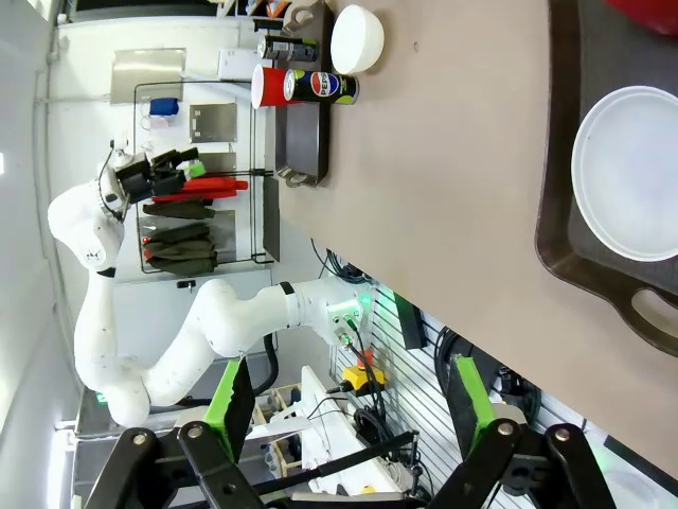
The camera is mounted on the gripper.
depth to point 225,141:
11.8 feet
line length point 18,262 to point 560,139:
11.9 feet
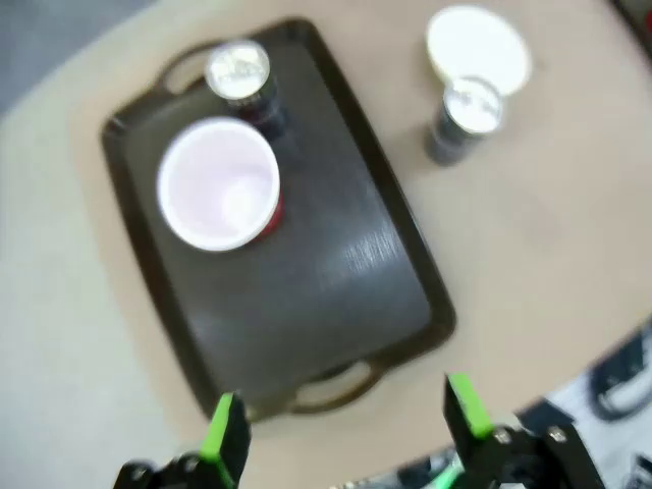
depth to point 610,388:
1.6 feet
line length point 184,415 to point 347,187:
1.1 feet
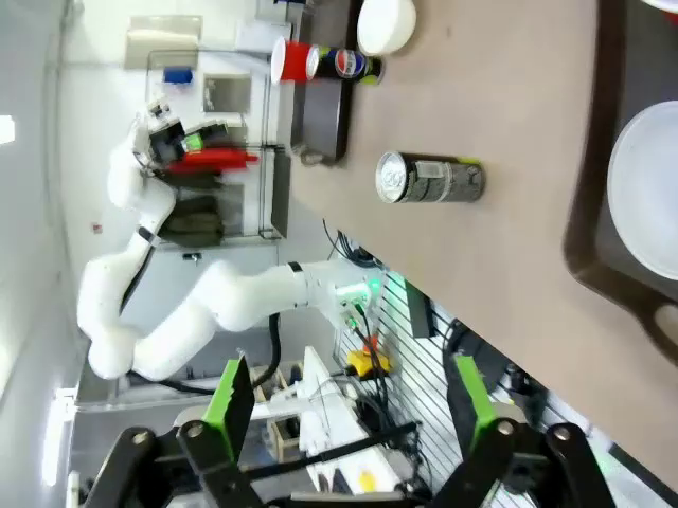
depth to point 212,104:
11.1 feet
line length point 618,104 to point 611,313:
0.6 feet
